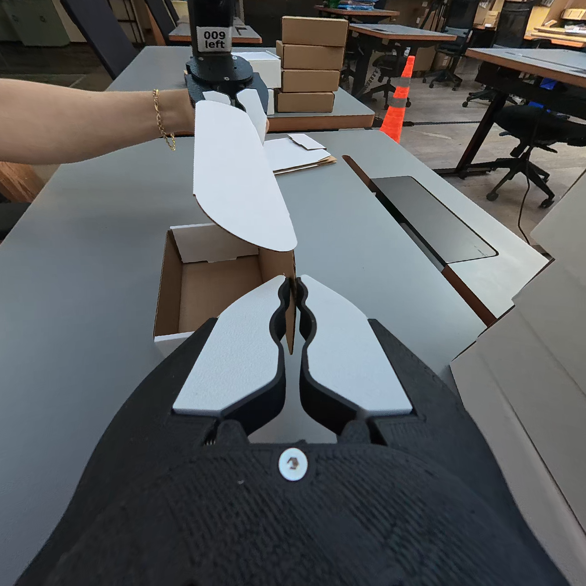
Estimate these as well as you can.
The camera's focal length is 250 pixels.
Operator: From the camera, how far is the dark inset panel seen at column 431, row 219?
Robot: 42.2 centimetres.
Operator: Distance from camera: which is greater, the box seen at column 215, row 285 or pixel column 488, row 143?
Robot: Pixel column 488, row 143.
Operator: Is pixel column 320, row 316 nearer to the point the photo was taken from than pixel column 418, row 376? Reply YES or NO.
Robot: NO.
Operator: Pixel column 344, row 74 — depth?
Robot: 364.9 centimetres.
